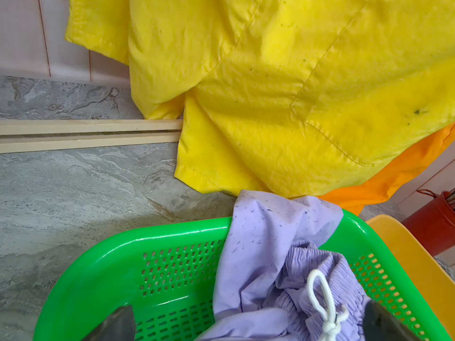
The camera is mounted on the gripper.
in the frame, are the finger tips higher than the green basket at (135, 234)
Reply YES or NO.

NO.

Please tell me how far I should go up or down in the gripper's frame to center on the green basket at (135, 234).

Down: 4.0cm.

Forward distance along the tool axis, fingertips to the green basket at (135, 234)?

Approximately 9.6cm.

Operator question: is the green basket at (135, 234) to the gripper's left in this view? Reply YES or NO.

YES.

